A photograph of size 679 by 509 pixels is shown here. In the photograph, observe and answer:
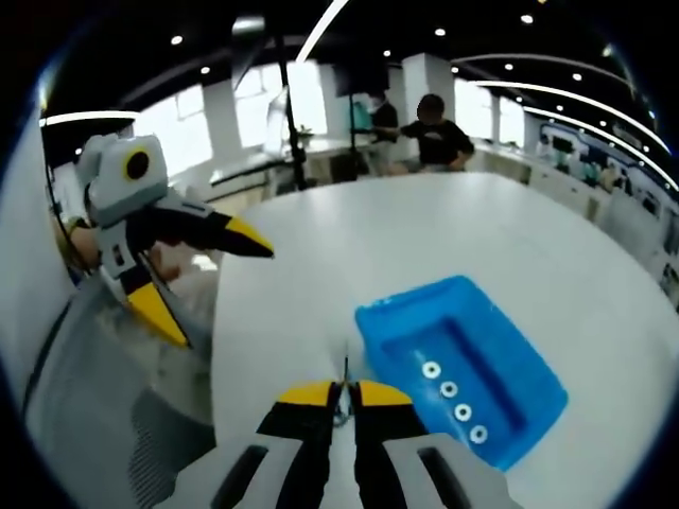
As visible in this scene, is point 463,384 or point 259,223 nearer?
point 463,384

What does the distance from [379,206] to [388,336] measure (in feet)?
1.24

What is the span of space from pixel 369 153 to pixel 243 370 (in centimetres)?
224.8

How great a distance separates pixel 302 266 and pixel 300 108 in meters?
3.93

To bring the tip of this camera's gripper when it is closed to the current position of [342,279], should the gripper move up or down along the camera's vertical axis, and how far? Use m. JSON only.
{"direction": "up", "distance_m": 0.050}

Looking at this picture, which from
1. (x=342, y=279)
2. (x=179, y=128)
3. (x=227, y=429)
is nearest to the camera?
(x=227, y=429)

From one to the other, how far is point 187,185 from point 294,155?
147.62 inches

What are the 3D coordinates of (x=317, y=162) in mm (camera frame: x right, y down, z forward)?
(-296, -1264, 2407)

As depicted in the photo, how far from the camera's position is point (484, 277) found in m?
0.28

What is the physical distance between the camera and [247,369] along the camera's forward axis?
20.0 centimetres

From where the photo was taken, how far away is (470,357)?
0.604 ft

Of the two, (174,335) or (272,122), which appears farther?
(272,122)

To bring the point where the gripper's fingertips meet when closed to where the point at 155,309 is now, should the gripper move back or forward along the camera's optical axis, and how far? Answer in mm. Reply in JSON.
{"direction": "back", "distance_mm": 31}

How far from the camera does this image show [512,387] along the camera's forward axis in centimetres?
13.7

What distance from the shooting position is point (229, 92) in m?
2.54

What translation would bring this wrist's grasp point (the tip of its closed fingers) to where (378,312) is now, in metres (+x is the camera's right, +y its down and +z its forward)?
(0.027, -0.025, 0.068)

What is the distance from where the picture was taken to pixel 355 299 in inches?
10.76

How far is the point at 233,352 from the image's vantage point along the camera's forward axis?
0.22m

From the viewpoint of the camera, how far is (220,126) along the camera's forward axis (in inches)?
111.62

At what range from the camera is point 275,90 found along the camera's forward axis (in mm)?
2772

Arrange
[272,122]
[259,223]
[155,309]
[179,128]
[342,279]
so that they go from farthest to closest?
[179,128], [272,122], [259,223], [342,279], [155,309]

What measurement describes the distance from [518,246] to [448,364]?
31.7 cm

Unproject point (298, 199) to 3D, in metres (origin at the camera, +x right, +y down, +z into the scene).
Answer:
(-0.126, -0.201, 0.608)

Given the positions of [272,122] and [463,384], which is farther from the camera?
[272,122]

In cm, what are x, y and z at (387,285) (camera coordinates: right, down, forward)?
(5.8, 2.0, 28.9)

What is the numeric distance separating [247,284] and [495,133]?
6.14 meters

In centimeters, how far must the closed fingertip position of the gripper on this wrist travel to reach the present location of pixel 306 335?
11.7
